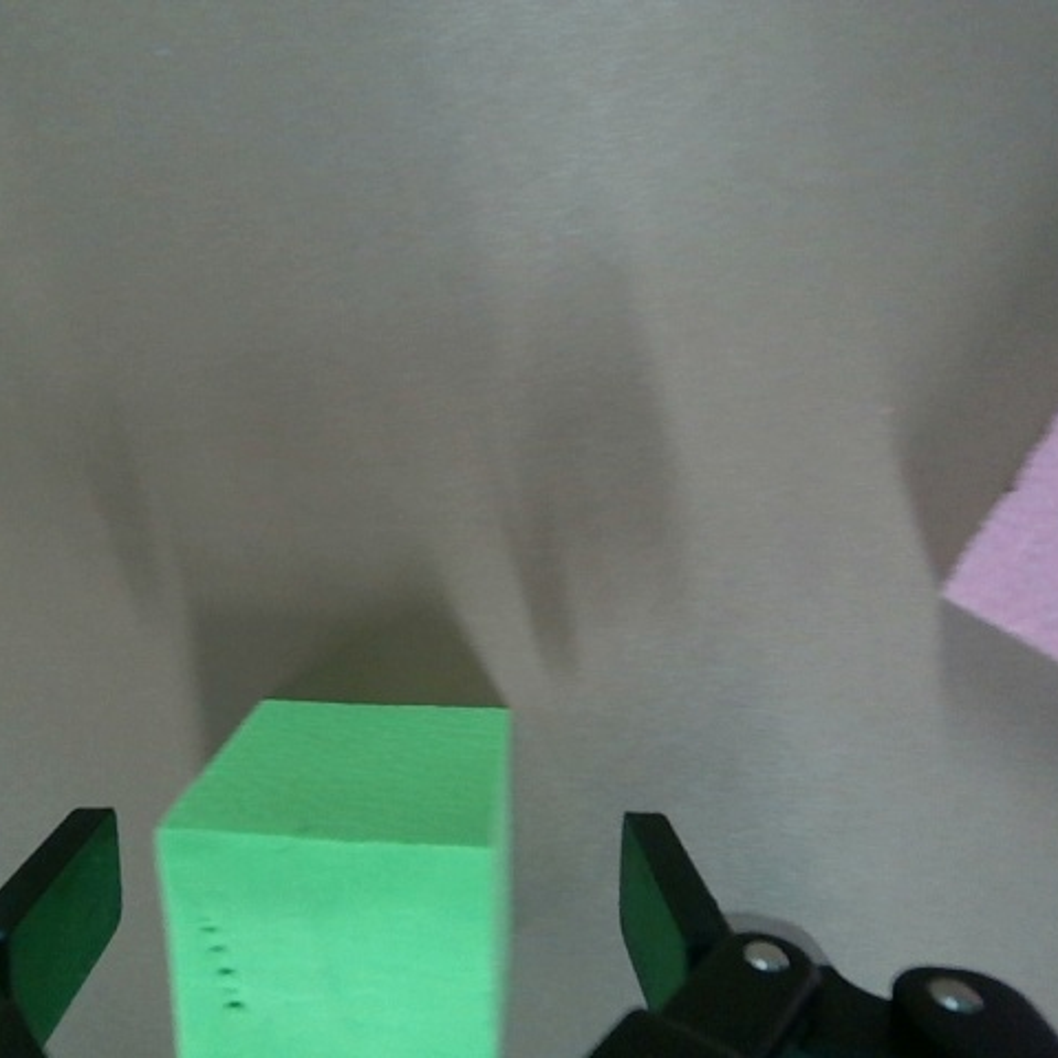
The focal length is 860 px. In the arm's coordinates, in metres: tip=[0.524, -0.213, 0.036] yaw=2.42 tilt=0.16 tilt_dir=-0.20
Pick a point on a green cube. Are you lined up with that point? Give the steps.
Green cube: at (338, 904)
Going straight down, the gripper lands at: (369, 861)
Gap right in the picture ≈ -0.003 m
Gap up in the picture ≈ 0.002 m
Picture right, in the arm's axes = (cos(yaw), sin(yaw)) = (cos(2.42), sin(2.42)) = (-0.751, 0.661)
Picture up, in the arm's axes = (-sin(yaw), cos(yaw)) = (-0.661, -0.751)
Move = gap right × picture right + gap up × picture up = -0.003 × (-0.751, 0.661) + 0.002 × (-0.661, -0.751) = (0.001, -0.003) m
Goal = tip + move = (0.524, -0.213) + (0.001, -0.003) = (0.525, -0.216) m
Distance to move = √(0.001² + (-0.003)²) = 0.003 m
Lined up (within 0.02 m)? 0.003 < 0.02, so yes
